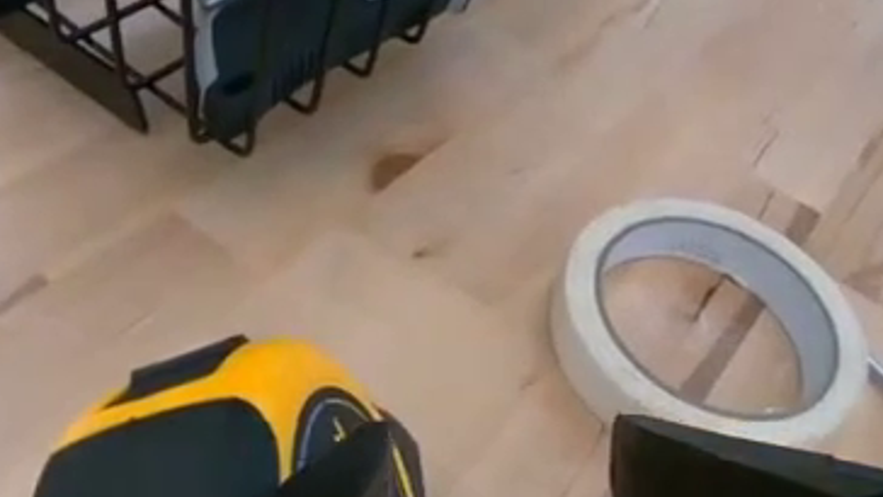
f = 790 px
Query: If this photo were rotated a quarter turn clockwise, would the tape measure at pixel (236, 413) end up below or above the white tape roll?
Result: Above
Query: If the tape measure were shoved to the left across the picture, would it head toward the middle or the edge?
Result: The edge
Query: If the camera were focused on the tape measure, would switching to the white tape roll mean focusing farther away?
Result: Yes
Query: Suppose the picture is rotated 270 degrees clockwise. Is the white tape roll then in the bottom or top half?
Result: Top
